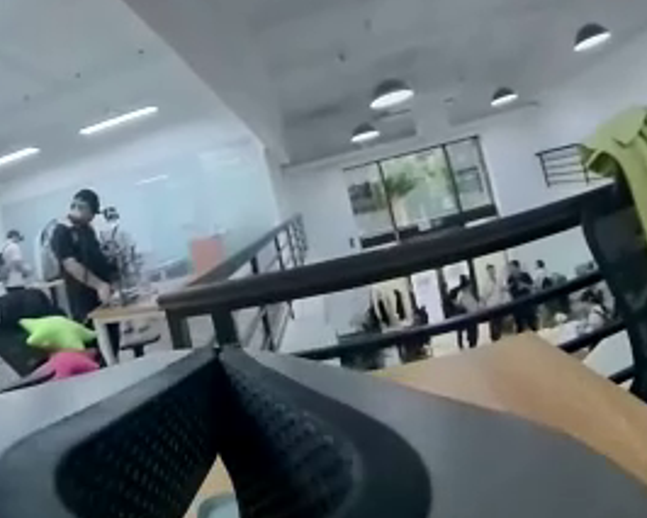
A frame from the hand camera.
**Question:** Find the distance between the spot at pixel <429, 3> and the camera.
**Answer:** 437.2 cm

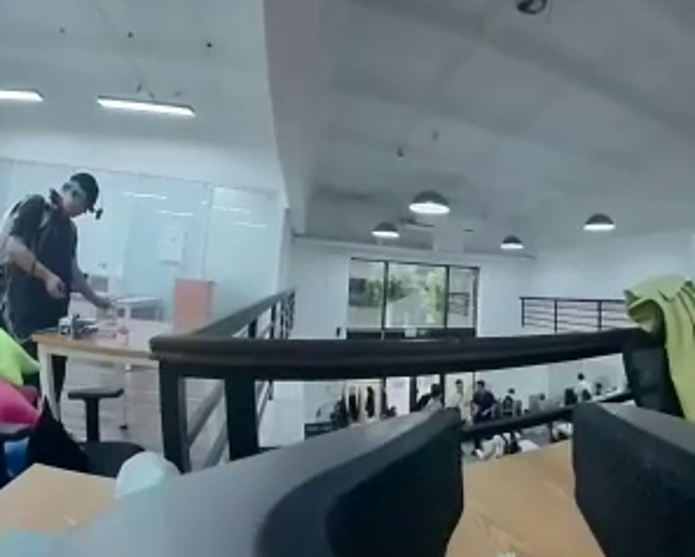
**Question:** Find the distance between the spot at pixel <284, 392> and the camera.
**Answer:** 348.4 cm

